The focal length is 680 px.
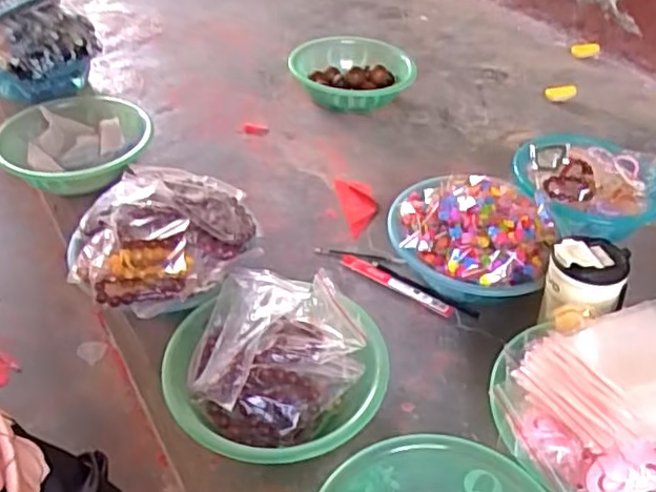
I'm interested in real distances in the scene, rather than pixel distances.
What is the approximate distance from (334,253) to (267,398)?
31.5 centimetres

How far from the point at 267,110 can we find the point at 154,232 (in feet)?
1.79

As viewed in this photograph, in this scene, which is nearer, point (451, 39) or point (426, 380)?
point (426, 380)

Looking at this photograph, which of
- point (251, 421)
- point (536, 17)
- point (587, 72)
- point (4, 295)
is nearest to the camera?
point (251, 421)

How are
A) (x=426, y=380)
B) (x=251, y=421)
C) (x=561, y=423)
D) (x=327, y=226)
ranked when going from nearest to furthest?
(x=561, y=423)
(x=251, y=421)
(x=426, y=380)
(x=327, y=226)

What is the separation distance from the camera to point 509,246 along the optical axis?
85.4cm

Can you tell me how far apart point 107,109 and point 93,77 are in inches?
13.60

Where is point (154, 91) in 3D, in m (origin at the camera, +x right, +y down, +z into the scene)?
(-0.362, -0.320, 1.414)

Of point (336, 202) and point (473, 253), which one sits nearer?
point (473, 253)

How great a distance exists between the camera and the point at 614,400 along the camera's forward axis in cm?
60.5

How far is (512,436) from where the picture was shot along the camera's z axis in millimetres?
669

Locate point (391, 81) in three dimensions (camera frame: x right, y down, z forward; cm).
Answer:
(12.6, -32.6, 133.8)

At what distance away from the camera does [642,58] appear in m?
1.46

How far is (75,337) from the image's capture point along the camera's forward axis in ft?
3.63

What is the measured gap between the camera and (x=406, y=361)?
0.83m

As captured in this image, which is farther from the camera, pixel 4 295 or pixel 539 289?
pixel 4 295

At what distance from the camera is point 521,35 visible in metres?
1.70

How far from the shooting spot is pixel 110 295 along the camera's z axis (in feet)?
2.64

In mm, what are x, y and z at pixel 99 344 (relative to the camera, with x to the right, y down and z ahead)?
(-369, 159, 1098)

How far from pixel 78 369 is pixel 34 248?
12.54 inches

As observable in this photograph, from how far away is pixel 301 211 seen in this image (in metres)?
1.06

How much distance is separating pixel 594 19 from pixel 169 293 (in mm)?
1234

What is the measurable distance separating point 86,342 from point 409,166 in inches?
23.67
